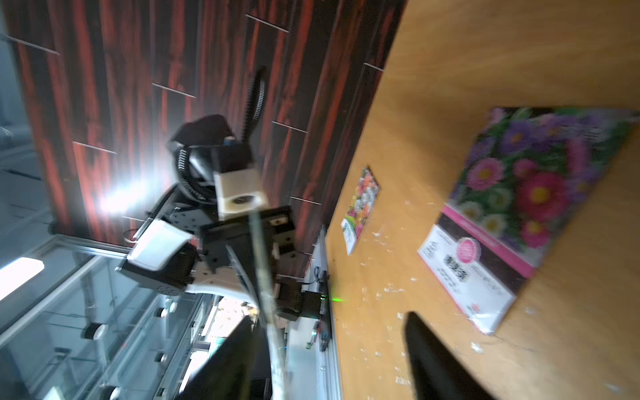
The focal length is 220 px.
Measured against the claw, the pink aster packet at (x=502, y=214) lies right.
Counting only the direction the gripper points, the pink aster packet at (x=502, y=214) is ahead of the jaw tips by 106 millimeters.
